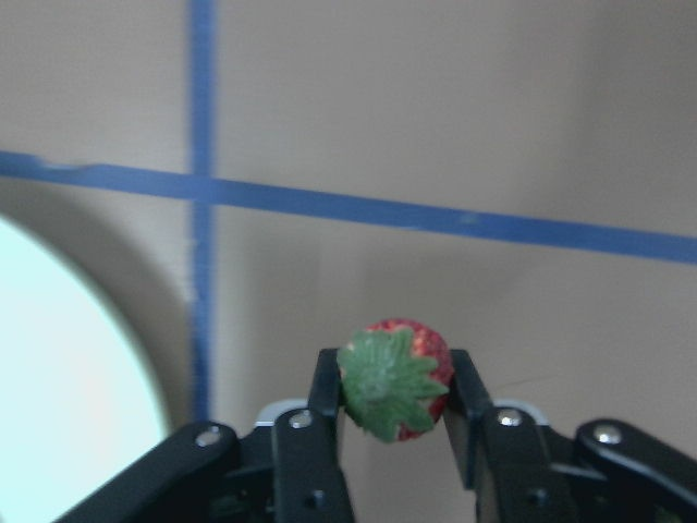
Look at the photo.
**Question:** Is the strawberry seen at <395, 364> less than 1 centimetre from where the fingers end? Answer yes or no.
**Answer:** No.

